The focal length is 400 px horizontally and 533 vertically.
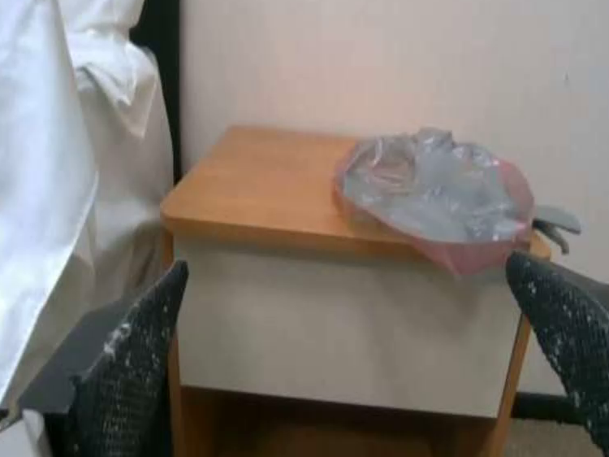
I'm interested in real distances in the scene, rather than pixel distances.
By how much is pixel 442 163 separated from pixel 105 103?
37.7 cm

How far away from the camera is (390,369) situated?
44.4cm

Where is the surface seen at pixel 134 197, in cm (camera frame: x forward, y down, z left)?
(48.7, -2.8, 20.6)

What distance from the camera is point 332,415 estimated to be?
733mm

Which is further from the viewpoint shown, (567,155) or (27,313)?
(567,155)

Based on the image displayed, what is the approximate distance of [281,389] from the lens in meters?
0.46

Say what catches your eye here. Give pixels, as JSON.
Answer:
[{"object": "garbage bag", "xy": [438, 193]}]

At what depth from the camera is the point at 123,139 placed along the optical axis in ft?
1.51

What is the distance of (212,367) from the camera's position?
0.46 meters

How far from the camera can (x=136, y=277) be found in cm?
50.3

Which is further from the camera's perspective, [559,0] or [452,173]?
[559,0]

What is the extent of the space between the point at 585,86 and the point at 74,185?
2.524 ft

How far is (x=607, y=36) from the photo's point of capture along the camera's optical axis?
62.7 centimetres

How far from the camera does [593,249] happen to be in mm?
736

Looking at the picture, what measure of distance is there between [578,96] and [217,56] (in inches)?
24.19

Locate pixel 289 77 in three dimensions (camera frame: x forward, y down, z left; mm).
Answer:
(674, -191, 24)

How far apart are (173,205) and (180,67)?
338mm

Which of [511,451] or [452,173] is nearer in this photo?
[452,173]
